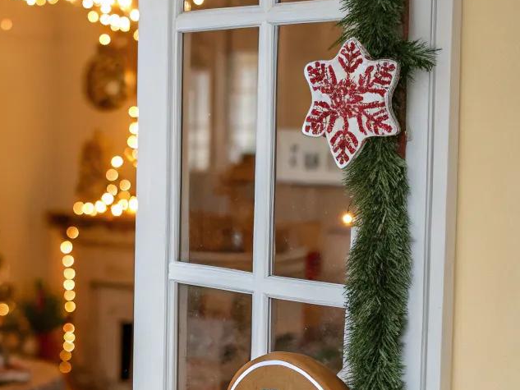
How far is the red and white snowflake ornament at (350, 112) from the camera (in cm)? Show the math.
Opposite edges: (346, 40), (345, 169)
Physical size ≈ 20.3 cm
Apparent size = √((346 - 345)² + (169 - 40)²) = 129 px
Focal length ≈ 1320 px
Distance = focal length · physical size / apparent size = 1320 · 20.3 / 129 = 207.7 cm
